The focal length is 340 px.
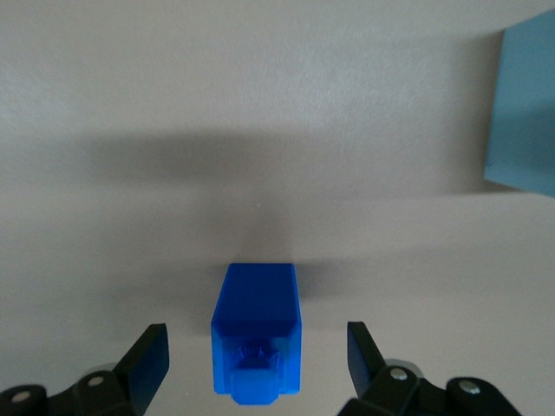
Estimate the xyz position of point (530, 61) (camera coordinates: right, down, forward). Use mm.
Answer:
(128, -76, 171)

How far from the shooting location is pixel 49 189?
212 mm

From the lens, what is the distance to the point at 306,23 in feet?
0.625

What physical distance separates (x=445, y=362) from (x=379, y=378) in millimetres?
196

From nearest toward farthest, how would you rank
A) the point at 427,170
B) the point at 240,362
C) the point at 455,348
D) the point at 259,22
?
the point at 240,362 < the point at 259,22 < the point at 427,170 < the point at 455,348

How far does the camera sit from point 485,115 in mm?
205

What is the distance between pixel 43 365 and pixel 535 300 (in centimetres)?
36.4

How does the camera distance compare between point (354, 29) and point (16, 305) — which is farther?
point (16, 305)

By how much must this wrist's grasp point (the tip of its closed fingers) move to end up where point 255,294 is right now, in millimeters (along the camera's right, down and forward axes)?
(-5, -5, 34)

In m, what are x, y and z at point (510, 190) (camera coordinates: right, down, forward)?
(0.150, -0.012, 0.217)

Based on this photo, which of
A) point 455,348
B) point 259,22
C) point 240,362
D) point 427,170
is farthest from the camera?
point 455,348

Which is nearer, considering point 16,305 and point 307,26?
point 307,26

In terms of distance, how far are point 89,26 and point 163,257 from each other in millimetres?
145

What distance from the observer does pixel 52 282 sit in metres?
0.229

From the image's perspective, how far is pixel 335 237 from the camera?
0.224 metres

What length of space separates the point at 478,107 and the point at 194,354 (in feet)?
0.838

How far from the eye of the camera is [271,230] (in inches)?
8.74

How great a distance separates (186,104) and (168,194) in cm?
5.8

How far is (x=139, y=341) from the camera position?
0.124 meters

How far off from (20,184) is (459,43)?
0.284m

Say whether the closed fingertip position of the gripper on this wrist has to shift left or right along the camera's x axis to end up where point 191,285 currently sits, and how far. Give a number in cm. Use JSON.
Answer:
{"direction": "left", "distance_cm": 5.3}

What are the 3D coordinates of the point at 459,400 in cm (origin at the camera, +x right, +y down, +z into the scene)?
(4.6, 5.0, 8.6)

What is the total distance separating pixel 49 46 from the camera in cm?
19.1

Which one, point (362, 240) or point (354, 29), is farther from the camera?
point (362, 240)

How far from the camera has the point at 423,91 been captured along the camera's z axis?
0.201 m

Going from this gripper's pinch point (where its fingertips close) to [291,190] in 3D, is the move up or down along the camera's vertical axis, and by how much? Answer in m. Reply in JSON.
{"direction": "up", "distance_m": 0.065}

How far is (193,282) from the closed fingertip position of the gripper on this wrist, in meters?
0.091
